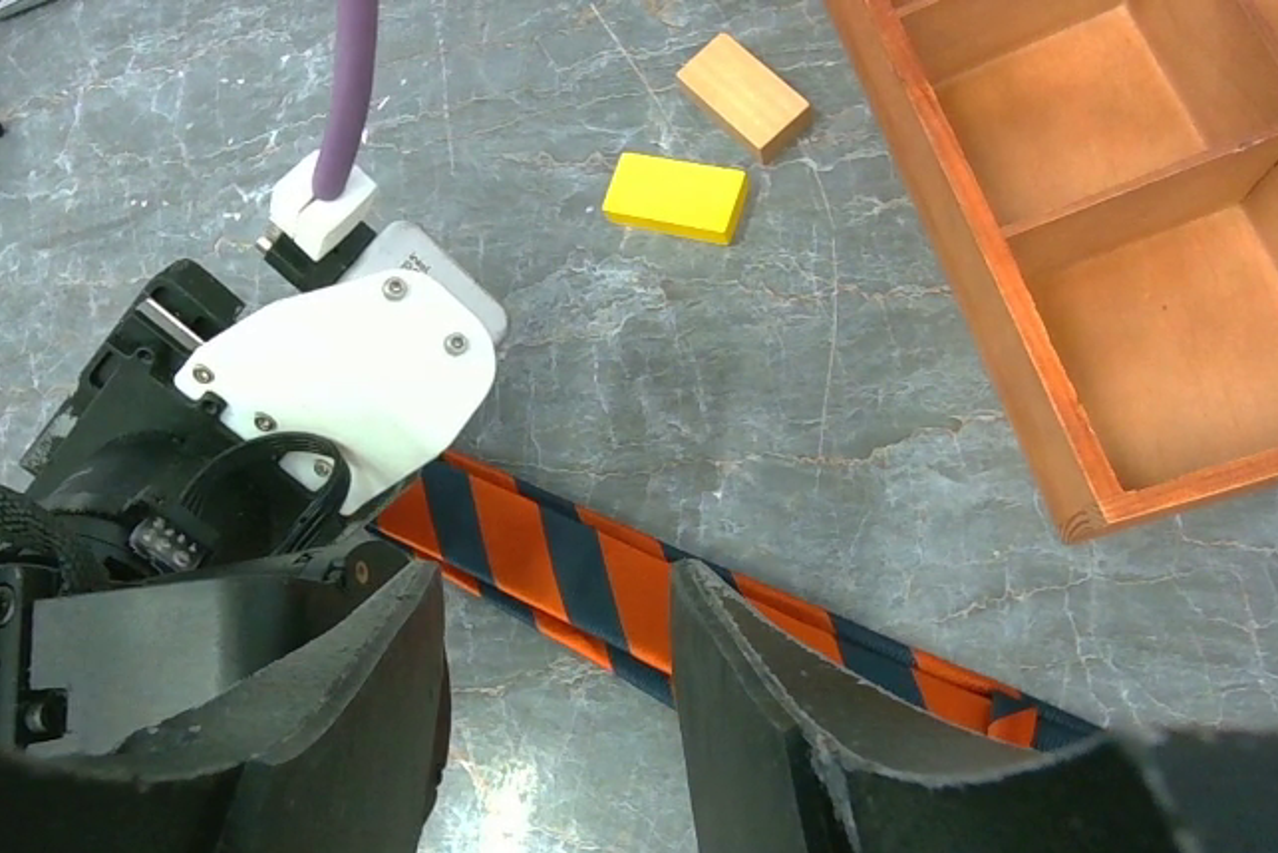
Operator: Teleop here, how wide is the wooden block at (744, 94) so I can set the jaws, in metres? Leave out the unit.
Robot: 0.026
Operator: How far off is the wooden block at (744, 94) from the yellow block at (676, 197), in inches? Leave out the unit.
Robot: 1.8
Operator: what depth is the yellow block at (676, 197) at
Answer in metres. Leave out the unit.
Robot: 0.321
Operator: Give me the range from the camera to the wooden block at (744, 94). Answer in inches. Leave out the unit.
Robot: 12.6
